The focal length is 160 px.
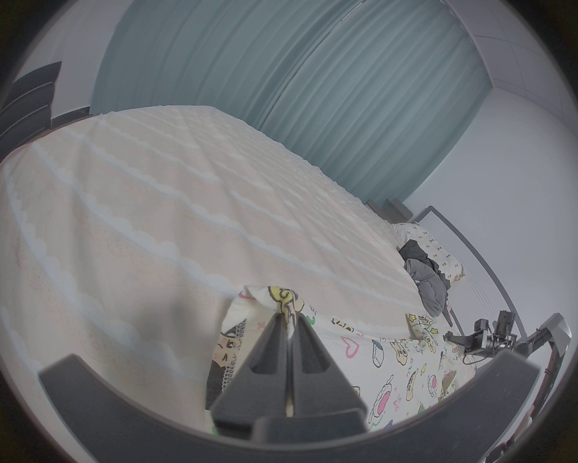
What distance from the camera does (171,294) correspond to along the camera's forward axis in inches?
3.91

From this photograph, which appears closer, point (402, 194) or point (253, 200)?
point (253, 200)

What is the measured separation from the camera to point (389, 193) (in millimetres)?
1502

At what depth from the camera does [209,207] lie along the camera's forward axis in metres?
0.188

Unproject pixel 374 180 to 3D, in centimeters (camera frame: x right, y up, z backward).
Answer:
(85.2, 49.6, -136.5)

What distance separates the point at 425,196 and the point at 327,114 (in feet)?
4.485

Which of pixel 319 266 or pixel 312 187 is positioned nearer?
pixel 319 266

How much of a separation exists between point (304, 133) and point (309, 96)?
0.268m

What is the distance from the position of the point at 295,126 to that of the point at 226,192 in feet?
3.473

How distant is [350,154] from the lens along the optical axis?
1.171 meters

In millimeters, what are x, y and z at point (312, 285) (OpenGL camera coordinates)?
(33, -72, -201)

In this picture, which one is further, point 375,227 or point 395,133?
point 395,133

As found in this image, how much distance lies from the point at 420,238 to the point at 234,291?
1.487m

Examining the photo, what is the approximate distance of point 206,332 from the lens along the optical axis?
96mm

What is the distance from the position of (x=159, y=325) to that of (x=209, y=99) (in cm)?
131.0

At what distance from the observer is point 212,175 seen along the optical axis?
236 millimetres

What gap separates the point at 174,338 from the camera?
8.0 centimetres

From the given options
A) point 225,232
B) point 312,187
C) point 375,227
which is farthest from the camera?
point 375,227

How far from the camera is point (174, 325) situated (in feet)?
0.281

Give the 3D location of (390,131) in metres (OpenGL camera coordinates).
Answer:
(0.875, 0.853, -1.040)

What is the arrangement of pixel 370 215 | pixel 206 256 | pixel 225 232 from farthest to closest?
pixel 370 215
pixel 225 232
pixel 206 256

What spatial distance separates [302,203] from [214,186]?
222mm

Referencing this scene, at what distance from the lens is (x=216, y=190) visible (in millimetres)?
217
